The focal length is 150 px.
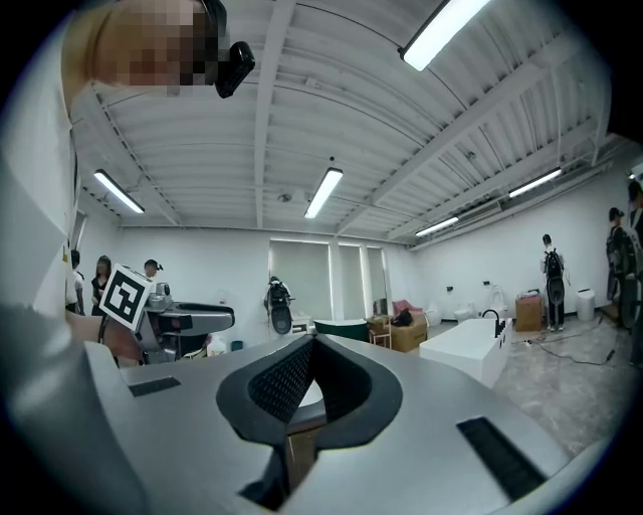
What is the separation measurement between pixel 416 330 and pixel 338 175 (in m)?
2.972

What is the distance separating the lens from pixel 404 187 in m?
2.272

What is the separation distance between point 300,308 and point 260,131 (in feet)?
10.342

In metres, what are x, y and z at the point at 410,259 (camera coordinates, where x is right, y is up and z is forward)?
(3.024, -0.043, 4.715)

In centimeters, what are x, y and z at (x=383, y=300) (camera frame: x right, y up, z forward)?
(181.4, -124.5, 416.9)

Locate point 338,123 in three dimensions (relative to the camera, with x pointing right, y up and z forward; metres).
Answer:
(0.171, 1.371, 1.242)

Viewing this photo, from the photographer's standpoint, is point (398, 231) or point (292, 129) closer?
point (292, 129)

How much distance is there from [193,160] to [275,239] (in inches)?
87.51

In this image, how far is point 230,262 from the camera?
9.496ft

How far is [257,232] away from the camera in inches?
127.66

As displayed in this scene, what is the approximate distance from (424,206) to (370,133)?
7.496 ft

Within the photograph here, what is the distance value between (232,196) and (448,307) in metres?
5.898

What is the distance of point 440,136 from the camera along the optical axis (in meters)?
1.179

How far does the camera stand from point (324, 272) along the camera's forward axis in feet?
11.958

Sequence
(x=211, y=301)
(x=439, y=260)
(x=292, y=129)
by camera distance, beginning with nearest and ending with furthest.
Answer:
(x=292, y=129) → (x=211, y=301) → (x=439, y=260)

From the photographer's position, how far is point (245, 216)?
9.700 feet

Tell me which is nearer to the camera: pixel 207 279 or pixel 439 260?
pixel 207 279

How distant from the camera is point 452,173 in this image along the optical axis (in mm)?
1775

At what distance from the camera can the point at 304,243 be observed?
3.624 metres

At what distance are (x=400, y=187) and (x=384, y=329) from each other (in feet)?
8.861

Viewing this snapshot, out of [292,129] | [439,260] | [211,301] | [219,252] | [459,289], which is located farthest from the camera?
[439,260]

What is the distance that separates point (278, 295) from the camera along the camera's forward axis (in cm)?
213.7

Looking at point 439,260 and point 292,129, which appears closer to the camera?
point 292,129
